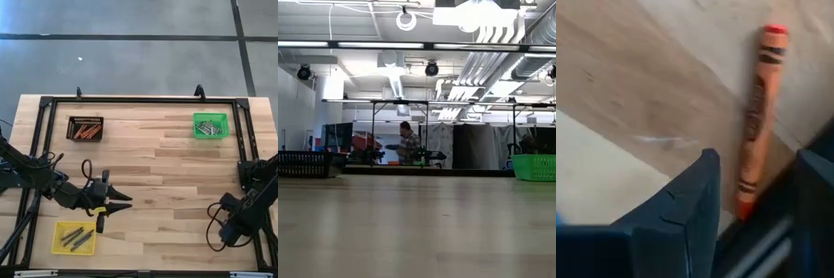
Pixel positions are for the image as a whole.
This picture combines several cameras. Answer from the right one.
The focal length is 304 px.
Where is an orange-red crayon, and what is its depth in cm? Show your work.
Position in the image: (758, 119)
Edges: (744, 118), (773, 124)
Size in the image = √((773 - 744)² + (124 - 118)²) = 30 px
True size ≈ 1.3 cm
Distance from the camera = focal length · true size / size in the image = 304 · 1.3 / 30 = 13.2 cm
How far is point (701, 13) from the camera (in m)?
0.107
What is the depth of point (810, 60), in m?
0.135
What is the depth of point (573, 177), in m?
0.113
